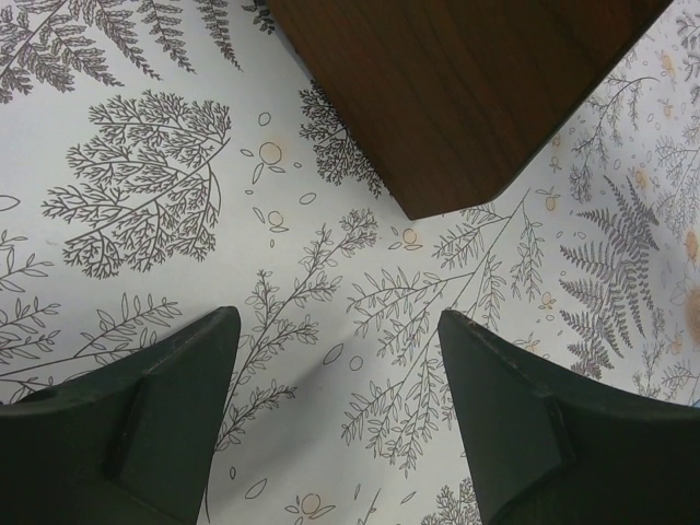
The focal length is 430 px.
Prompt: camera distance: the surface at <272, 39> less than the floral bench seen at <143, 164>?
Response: no

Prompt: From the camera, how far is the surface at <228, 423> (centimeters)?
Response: The surface at <228, 423> sits about 15.0 cm away.

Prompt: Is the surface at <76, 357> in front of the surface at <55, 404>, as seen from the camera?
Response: no

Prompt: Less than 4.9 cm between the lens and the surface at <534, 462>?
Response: no

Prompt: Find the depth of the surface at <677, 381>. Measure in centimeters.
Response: It's 30.2 cm away.

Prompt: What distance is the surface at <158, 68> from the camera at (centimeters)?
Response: It's 14.9 cm away.

